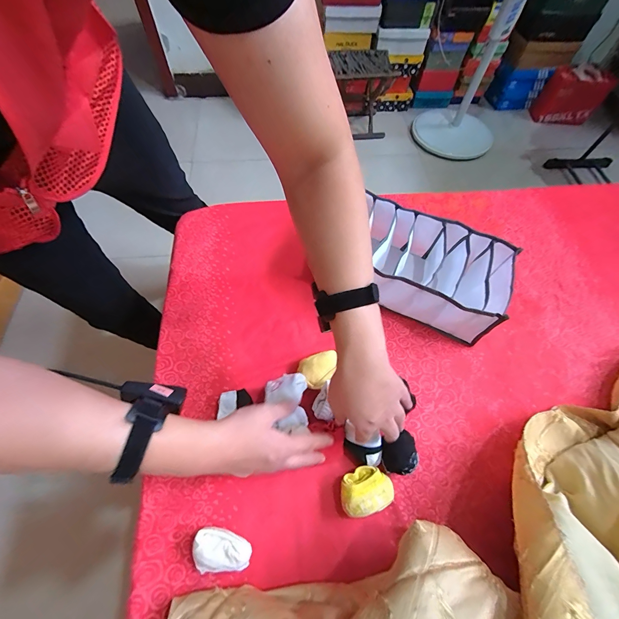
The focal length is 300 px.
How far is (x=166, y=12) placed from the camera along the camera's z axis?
155.3 cm

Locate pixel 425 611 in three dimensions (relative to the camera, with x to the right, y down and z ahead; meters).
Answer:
(0.112, 0.293, 0.291)

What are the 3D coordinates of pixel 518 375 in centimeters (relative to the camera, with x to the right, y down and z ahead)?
(40.7, 12.8, 58.7)

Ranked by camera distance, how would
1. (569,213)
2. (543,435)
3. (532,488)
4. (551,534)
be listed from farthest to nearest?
(569,213), (543,435), (532,488), (551,534)

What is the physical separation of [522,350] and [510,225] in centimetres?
32.4

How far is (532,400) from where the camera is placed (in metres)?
0.56

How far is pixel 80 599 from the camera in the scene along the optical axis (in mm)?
882

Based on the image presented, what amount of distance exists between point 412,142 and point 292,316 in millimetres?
1547

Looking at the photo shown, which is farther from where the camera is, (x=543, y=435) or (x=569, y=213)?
(x=569, y=213)

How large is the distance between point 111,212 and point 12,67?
113.7 cm

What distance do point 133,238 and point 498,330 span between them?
1268 mm

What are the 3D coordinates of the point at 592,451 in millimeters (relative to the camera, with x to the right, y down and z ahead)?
(447, 224, 475)

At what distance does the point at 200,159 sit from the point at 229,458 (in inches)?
74.71

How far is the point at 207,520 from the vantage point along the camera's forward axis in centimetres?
45.0

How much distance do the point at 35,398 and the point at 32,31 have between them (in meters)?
0.27

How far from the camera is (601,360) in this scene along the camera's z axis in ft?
2.01

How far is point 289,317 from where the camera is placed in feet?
2.02

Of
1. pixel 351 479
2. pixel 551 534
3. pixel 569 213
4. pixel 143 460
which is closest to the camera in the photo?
pixel 143 460

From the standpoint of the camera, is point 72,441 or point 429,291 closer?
point 72,441

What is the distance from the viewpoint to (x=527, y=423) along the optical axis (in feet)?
1.66

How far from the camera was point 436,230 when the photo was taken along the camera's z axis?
2.074ft

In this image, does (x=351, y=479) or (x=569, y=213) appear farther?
(x=569, y=213)

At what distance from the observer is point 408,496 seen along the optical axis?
0.48m
